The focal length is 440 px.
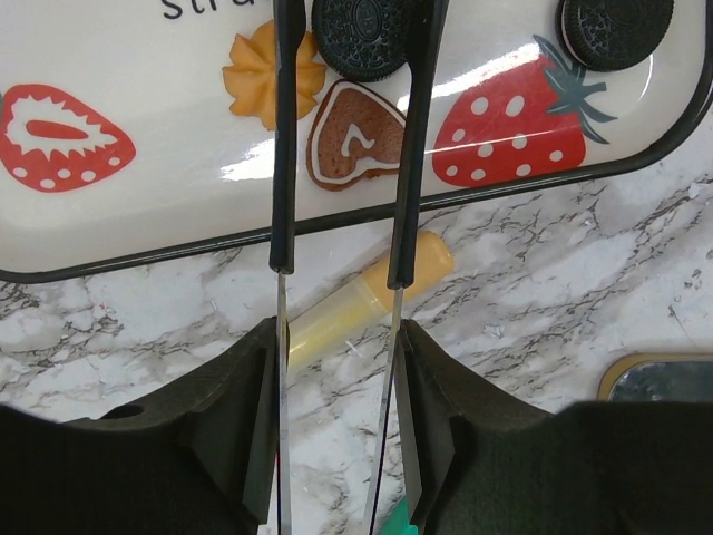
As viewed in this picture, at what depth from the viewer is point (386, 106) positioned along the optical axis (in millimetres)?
188

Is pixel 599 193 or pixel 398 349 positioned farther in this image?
pixel 599 193

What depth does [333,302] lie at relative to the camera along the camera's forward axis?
0.21 m

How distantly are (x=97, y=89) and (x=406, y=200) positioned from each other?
0.502 ft

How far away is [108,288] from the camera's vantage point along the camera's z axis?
0.711 feet

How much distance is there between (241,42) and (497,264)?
157 mm

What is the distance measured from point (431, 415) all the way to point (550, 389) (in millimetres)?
191

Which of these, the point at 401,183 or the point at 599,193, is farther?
the point at 599,193

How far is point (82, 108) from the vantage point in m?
0.19

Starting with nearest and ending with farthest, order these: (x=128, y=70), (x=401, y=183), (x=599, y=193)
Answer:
(x=401, y=183)
(x=128, y=70)
(x=599, y=193)

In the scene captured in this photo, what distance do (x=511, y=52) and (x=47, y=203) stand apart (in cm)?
22.2

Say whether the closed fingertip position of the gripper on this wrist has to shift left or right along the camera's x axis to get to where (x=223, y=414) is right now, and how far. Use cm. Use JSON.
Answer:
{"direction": "left", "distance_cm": 1.9}

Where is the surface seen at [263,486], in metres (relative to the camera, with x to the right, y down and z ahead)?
(-0.026, 0.057, 0.115)

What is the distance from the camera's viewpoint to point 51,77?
0.19 metres

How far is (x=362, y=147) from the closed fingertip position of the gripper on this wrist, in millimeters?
84

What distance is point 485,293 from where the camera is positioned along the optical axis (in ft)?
0.75

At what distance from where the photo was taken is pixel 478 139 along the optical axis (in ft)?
0.67

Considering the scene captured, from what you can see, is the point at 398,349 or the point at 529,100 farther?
the point at 529,100

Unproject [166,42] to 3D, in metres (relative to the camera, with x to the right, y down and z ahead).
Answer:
(-0.083, -0.098, 0.185)

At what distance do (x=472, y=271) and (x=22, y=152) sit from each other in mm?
218

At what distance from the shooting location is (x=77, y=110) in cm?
19.0

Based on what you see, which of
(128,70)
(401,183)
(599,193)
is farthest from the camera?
(599,193)

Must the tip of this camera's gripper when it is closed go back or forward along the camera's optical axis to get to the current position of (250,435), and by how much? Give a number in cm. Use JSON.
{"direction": "back", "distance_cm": 4.9}

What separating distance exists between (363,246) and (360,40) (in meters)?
0.09

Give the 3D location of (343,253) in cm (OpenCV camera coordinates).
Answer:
(-0.8, -1.0, 21.8)

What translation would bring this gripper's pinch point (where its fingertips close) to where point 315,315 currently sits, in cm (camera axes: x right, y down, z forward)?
(-1.5, 0.2, 6.3)

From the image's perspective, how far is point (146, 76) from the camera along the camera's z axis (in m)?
0.19
